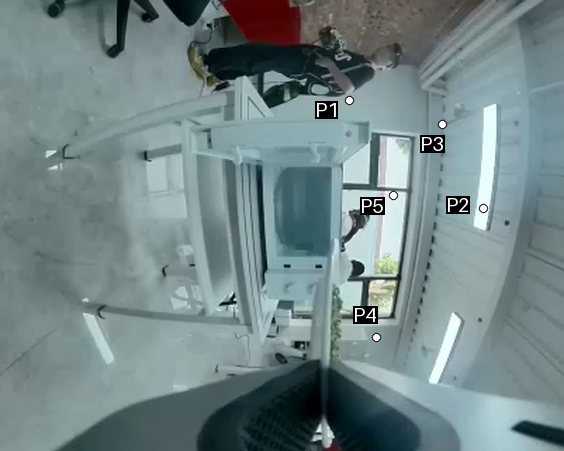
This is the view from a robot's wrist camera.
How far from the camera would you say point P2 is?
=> 1.27 meters, roughly.
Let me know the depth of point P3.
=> Roughly 2.33 meters.
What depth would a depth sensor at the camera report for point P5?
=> The depth is 2.86 meters.
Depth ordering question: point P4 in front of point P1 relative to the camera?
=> no
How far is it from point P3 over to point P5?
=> Roughly 1.25 meters in a straight line.
